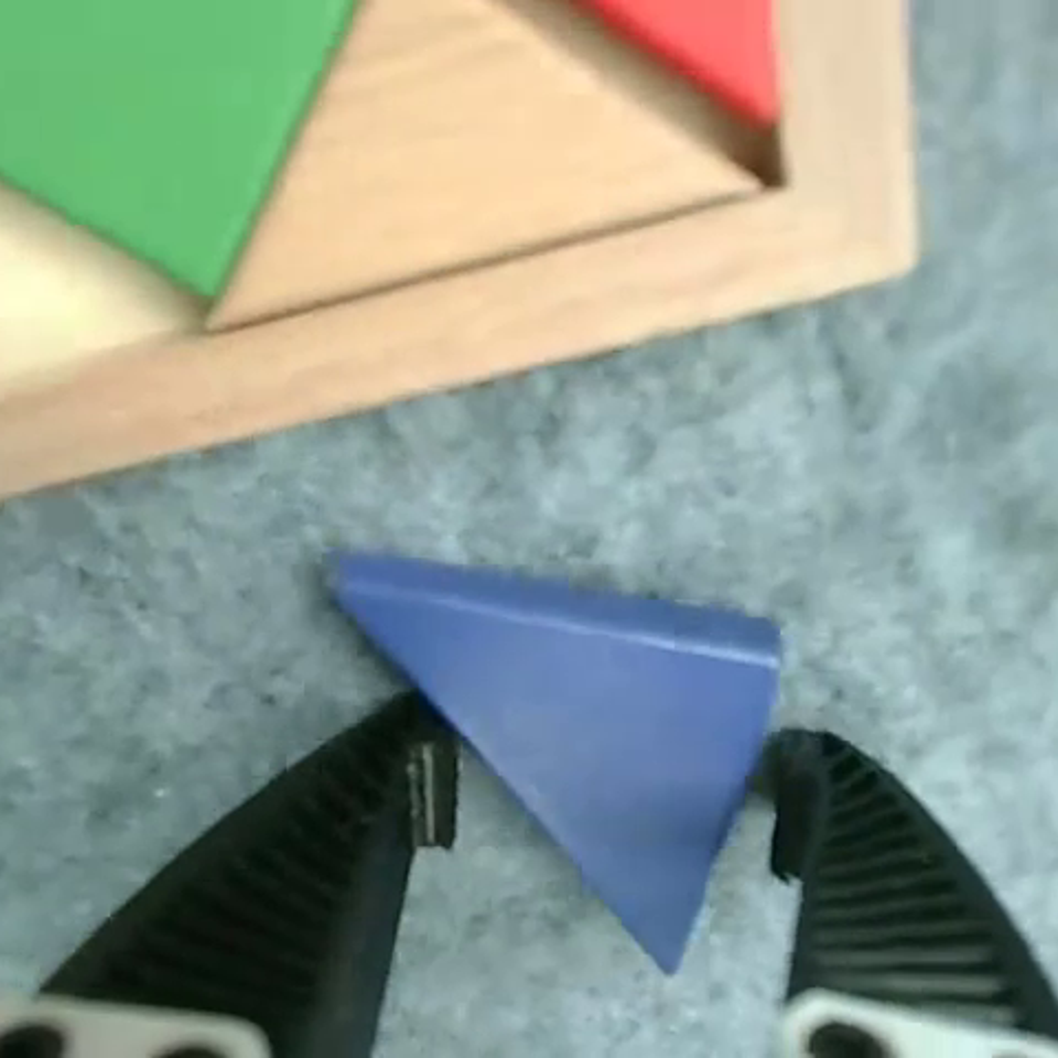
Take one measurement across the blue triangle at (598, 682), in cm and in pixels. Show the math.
True size ≈ 2.5 cm
Opposite edges: (496, 773), (684, 607)
Size in the image = √((684 − 496)² + (773 − 607)²) = 251 px
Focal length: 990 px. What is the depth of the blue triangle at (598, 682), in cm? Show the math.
Depth = focal length × true size ÷ size in the image = 990 × 2.5 ÷ 251 = 9.9 cm
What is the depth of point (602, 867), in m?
0.10
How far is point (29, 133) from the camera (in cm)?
7.6
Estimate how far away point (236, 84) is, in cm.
7.4
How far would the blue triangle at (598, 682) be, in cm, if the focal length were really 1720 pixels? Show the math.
Depth = focal length × true size ÷ size in the image = 1720 × 2.5 ÷ 251 = 17.1 cm
